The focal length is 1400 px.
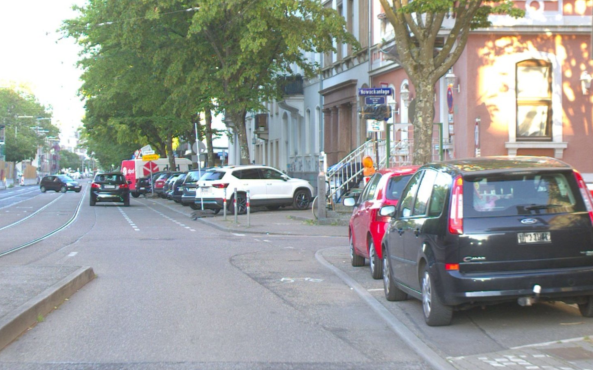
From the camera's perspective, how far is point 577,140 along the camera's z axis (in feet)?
115

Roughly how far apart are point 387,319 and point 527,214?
2433 millimetres

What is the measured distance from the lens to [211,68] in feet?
159

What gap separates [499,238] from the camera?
12768 millimetres

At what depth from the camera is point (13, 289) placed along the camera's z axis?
51.4 feet

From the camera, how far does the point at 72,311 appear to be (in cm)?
1476

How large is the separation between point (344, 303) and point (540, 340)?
423cm

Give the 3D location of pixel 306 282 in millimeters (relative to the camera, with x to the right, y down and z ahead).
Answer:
(142, 1312, 19009)

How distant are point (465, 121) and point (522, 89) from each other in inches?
112

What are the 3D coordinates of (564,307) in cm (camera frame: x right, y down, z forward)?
(256, 116, 1338)

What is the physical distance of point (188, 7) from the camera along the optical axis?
5377cm

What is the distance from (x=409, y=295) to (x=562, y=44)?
20.4 meters

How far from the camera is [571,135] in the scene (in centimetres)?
3498

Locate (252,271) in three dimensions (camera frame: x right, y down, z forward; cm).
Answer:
(-65, 129, 2109)

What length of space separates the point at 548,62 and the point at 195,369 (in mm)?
25801

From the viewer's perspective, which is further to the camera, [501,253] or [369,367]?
[501,253]

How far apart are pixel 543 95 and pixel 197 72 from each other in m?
20.1

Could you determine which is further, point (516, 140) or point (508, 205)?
point (516, 140)

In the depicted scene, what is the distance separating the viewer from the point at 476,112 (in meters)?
35.0

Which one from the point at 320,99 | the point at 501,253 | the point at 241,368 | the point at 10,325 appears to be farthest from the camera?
the point at 320,99

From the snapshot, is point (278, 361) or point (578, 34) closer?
point (278, 361)

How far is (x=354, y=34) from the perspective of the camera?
47090 millimetres

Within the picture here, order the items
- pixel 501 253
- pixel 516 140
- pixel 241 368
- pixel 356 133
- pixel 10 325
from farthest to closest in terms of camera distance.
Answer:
pixel 356 133 > pixel 516 140 > pixel 501 253 > pixel 10 325 > pixel 241 368
